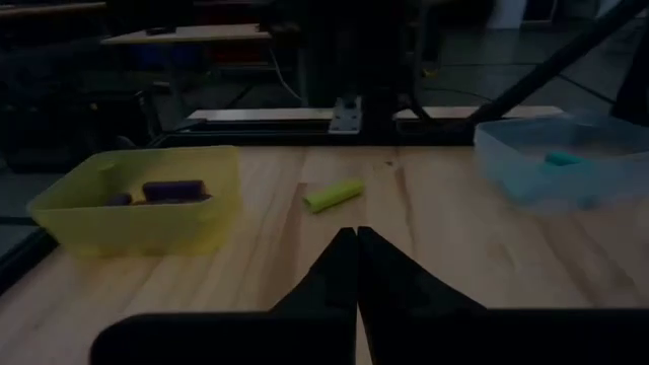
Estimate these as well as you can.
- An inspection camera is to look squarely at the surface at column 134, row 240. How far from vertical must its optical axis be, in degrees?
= 85
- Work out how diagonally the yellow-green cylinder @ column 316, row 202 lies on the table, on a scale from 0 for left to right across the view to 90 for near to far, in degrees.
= 32
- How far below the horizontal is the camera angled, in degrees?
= 33
